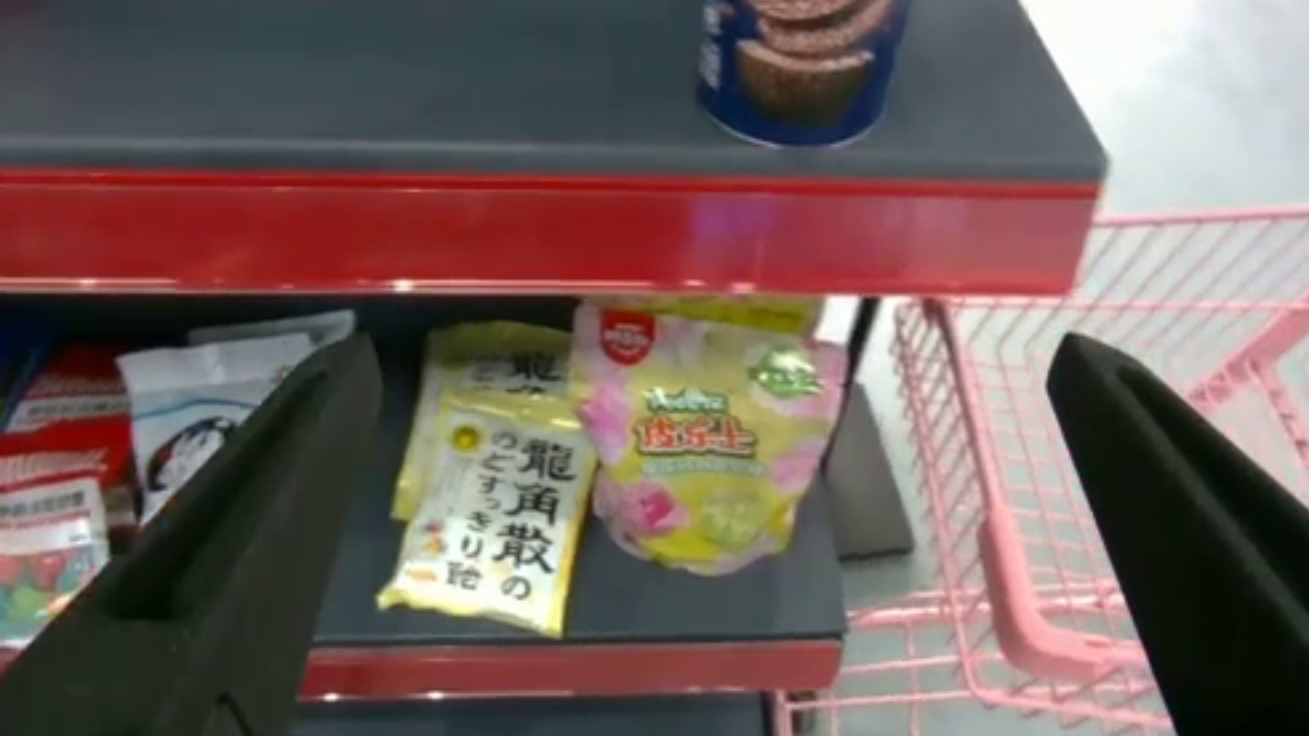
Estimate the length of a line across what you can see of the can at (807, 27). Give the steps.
Actual span ≈ 6.0 cm
Endpoints: (704, 21), (901, 33)
Apparent span = sqrt((901 - 704)^2 + (33 - 21)^2) = 197 px
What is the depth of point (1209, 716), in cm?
9.5
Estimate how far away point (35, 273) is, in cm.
28.9
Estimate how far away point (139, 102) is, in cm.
29.6
